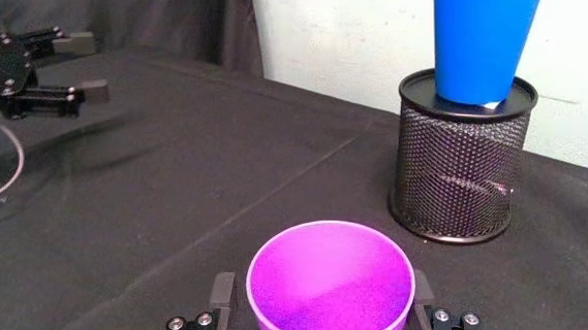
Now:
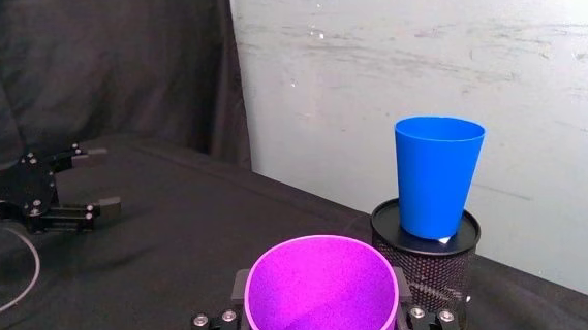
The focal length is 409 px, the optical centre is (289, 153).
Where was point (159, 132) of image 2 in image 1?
[164, 48]
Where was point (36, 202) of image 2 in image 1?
[9, 81]
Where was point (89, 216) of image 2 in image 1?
[70, 97]
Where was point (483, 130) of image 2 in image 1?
out of view
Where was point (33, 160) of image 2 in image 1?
[7, 40]
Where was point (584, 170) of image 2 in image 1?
out of view
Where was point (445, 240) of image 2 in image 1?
[492, 106]
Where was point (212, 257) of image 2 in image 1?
[217, 155]
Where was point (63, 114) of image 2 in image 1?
[59, 25]
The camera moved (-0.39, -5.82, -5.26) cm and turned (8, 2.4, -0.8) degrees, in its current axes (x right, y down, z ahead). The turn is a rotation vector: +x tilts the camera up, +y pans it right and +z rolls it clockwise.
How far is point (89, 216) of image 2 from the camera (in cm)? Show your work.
In image 1: (70, 97)
Lens distortion: small
Corrected for the turn = (70, 97) rotated by (-8, -2.4, 0.8) degrees = (50, 151)
Parallax in y = 151 − 216 = -65 px
Pixels from centre = 151 − 153 = -2 px
Depth = (focal length × move down − pixels from centre × move ahead) ÷ parallax = (409 × (-5.82) − (-2) × (-5.26)) ÷ (-65) = (-2380.38 − 10.52) ÷ (-65) = -2390.9 ÷ (-65) = 36.8 cm
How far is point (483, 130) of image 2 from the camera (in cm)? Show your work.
In image 1: out of view, so can't triangulate
Estimated depth ≈ 29.2 cm
